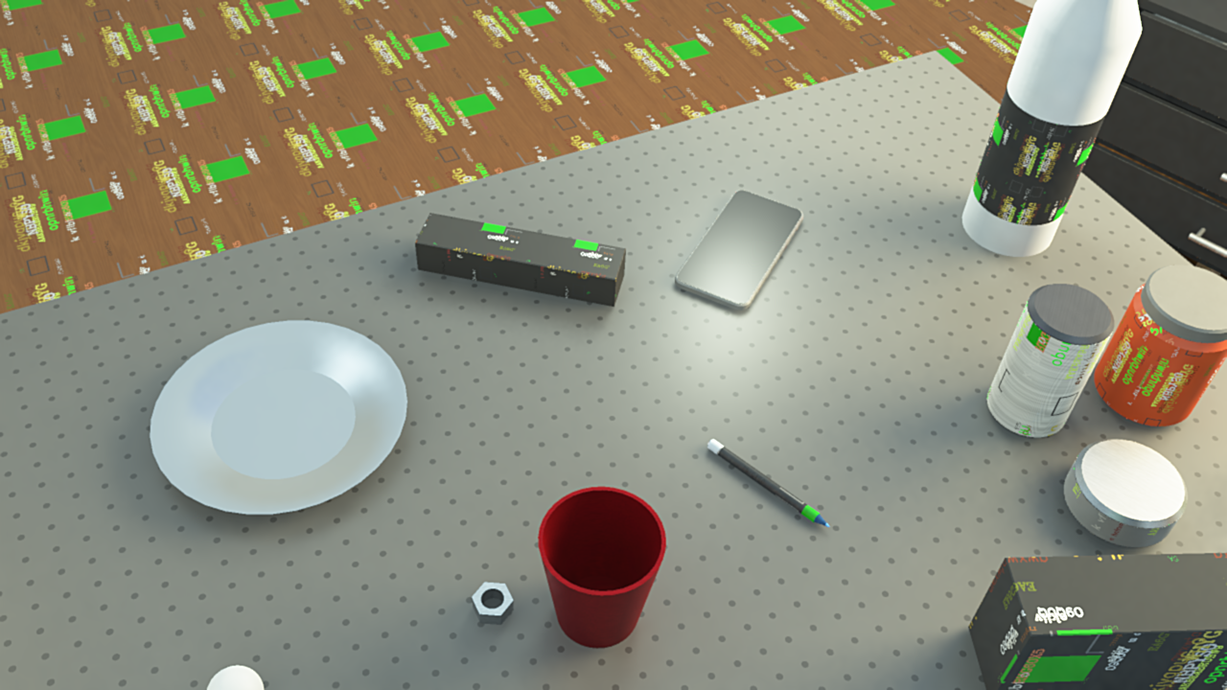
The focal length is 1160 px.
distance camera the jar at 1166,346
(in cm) 91.6 cm
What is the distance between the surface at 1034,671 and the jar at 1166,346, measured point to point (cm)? 30.1 cm
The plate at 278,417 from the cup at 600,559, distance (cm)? 29.7 cm
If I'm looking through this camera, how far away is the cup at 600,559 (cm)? 84.5 cm
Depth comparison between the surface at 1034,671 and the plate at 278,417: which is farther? The plate at 278,417
